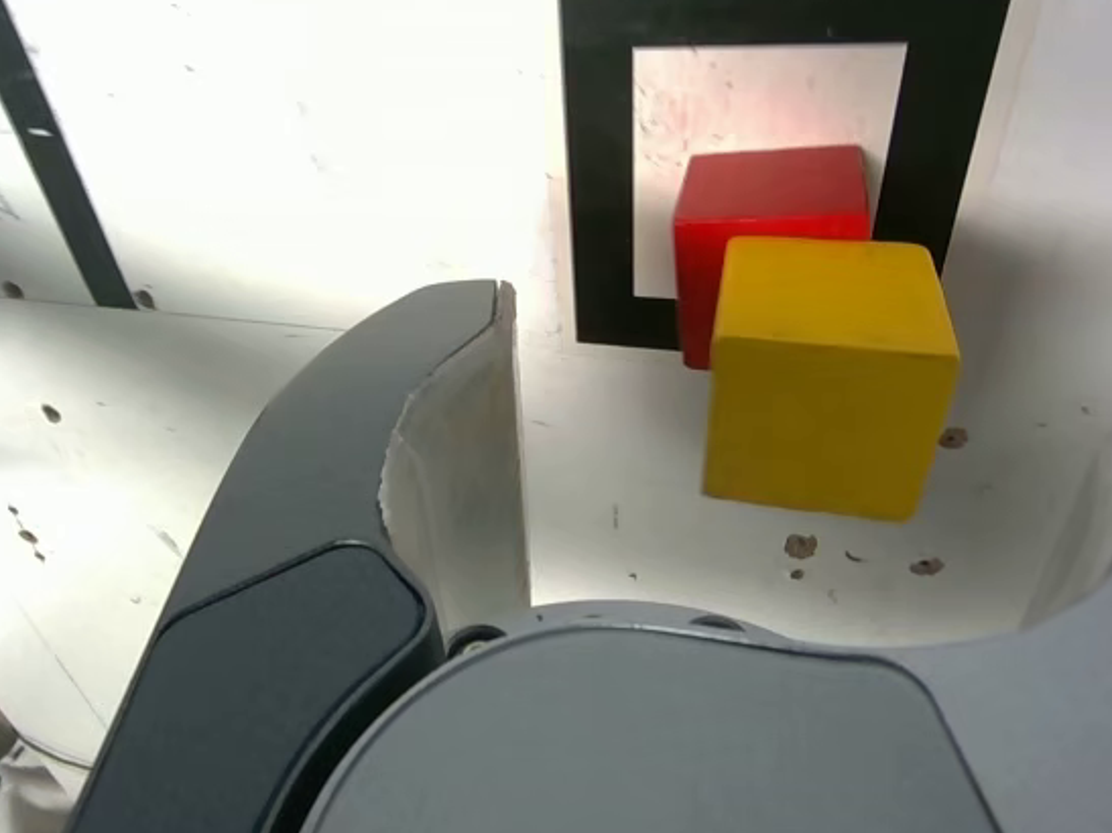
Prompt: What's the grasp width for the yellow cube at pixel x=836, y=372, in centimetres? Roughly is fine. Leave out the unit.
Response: 4

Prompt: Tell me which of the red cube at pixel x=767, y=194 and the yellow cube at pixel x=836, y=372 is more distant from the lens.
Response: red cube

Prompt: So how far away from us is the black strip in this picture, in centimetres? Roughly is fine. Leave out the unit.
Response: 25

